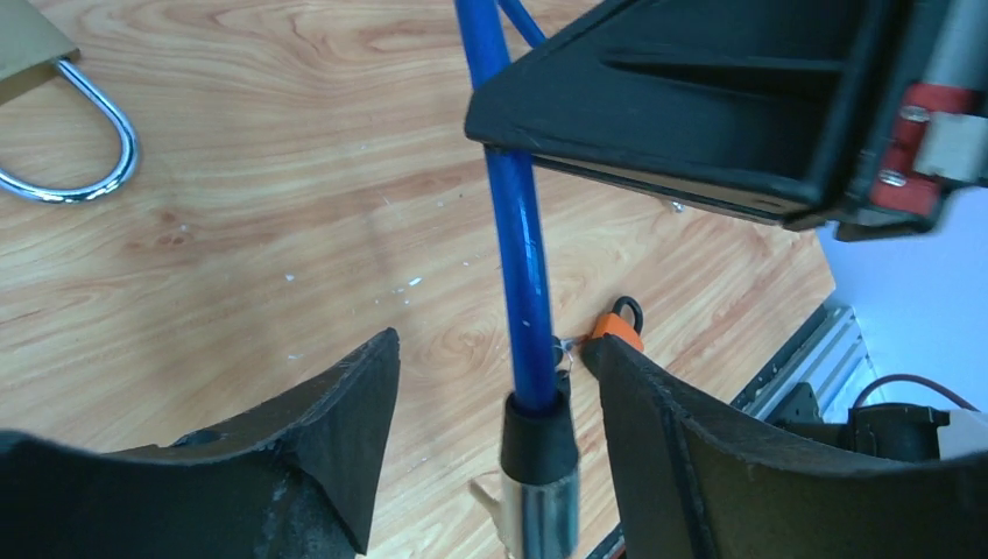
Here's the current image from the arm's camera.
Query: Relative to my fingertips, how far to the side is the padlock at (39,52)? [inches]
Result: left by 7.2 inches
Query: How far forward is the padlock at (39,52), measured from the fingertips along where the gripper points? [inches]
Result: approx. 4.5 inches
